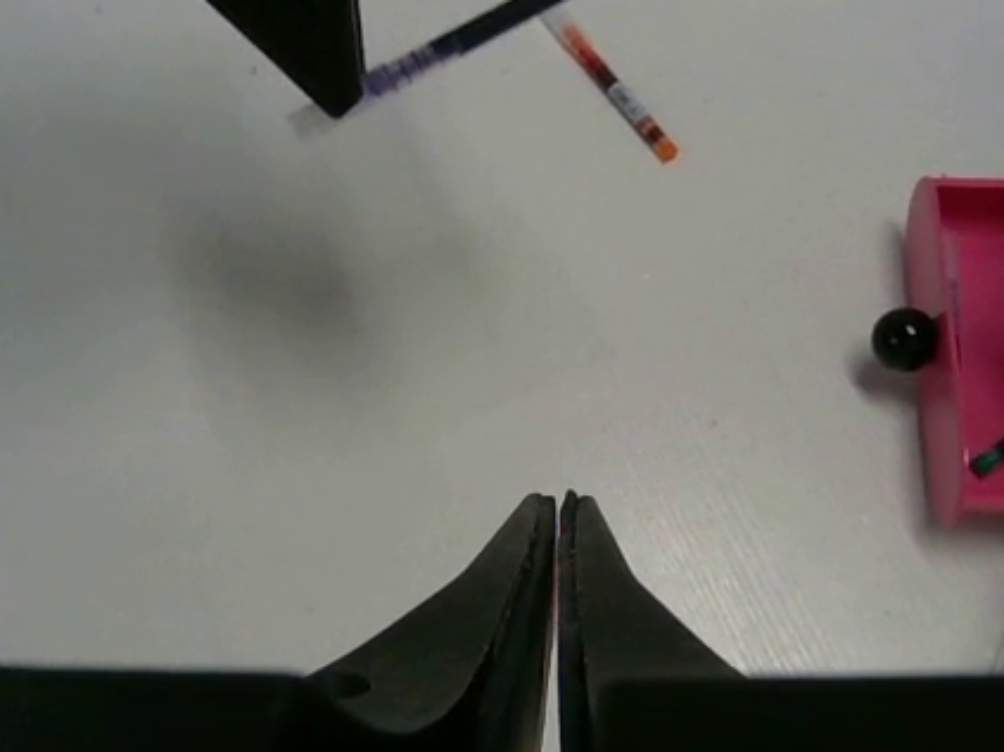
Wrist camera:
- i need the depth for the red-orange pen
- 53.2 centimetres.
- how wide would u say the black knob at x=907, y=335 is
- 2.9 centimetres.
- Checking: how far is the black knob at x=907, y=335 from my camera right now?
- 42.9 centimetres.
